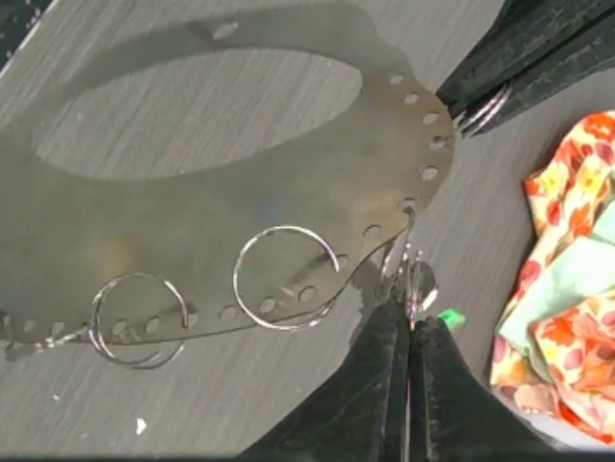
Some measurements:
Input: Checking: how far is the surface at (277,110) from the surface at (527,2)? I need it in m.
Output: 0.374 m.
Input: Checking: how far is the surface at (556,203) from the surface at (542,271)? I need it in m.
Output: 0.072 m.
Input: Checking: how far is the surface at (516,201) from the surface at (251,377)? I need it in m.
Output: 0.341 m.
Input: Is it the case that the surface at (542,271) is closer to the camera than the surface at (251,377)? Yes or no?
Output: No.
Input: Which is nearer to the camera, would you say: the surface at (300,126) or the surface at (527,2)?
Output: The surface at (527,2).
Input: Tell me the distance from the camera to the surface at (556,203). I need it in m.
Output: 0.751 m.
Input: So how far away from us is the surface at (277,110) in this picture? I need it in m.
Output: 0.555 m.
